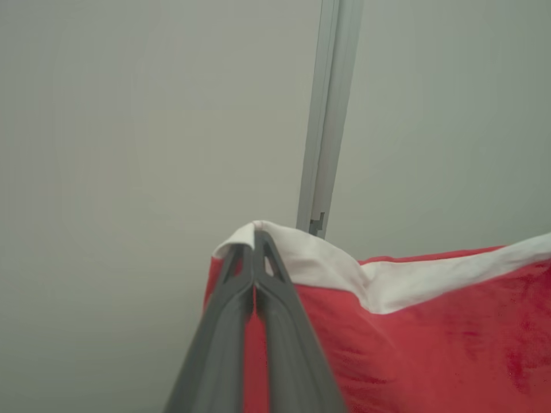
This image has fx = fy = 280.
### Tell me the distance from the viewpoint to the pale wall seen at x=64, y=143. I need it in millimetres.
about 313 mm

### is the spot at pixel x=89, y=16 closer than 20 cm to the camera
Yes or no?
no

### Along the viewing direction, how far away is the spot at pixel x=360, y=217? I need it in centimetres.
about 56.4 cm

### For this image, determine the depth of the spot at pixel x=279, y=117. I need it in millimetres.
about 423 mm

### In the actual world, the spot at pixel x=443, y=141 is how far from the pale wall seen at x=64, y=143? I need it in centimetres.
about 64.7 cm

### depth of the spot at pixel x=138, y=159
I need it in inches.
about 13.9 in

